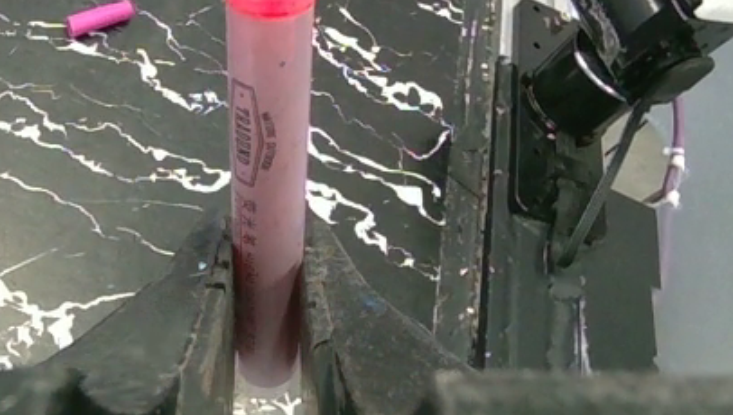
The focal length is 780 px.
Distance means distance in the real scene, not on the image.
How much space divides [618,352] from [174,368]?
458mm

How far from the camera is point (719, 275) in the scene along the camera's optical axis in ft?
1.89

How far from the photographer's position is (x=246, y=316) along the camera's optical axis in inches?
4.90

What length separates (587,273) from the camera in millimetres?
517

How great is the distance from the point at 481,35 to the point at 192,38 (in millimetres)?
227

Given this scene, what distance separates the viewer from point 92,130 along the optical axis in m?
0.41

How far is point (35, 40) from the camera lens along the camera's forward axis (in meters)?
0.42

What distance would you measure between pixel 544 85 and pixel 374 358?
19.23 inches

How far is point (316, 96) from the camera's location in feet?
1.61

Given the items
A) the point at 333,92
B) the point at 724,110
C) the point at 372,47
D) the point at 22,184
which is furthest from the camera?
the point at 724,110

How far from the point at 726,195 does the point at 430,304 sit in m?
0.29

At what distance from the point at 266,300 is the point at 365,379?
0.05 meters

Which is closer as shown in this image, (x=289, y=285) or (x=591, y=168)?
(x=289, y=285)

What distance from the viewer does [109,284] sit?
37.6cm

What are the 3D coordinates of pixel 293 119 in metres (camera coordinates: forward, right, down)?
(0.103, -0.010, -0.012)

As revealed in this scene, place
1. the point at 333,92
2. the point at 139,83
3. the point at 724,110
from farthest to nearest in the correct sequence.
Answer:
the point at 724,110 → the point at 333,92 → the point at 139,83

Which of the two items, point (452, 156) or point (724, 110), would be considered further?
point (724, 110)

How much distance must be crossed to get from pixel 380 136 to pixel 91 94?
0.591 ft

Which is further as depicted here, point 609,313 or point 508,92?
point 508,92

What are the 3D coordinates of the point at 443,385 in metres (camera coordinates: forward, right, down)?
(0.037, 0.003, 0.008)

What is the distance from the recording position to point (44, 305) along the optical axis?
0.36 m

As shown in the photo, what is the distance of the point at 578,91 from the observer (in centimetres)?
52.5

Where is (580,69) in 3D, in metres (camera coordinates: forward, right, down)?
(0.518, 0.137, -0.090)
